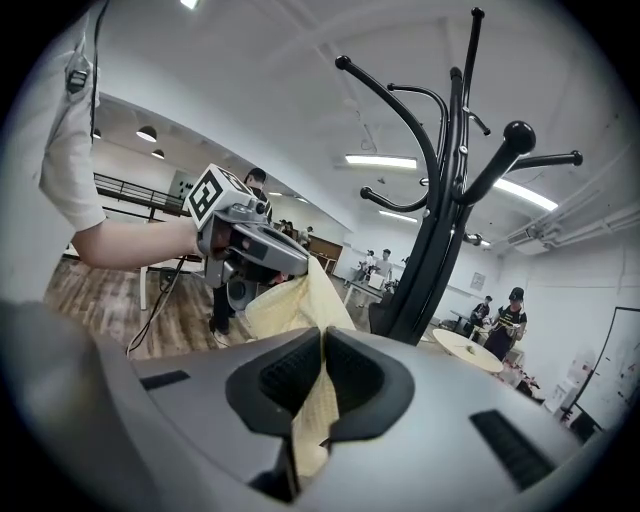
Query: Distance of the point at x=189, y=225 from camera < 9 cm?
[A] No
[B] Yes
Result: A
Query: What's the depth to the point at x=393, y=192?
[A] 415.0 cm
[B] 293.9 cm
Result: A
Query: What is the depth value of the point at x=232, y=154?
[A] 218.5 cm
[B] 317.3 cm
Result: A
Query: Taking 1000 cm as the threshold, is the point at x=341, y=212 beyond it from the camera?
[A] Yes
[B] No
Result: B
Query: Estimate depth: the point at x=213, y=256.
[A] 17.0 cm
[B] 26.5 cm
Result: A
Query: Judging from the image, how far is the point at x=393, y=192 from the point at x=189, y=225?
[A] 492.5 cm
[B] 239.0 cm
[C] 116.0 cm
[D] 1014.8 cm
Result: A
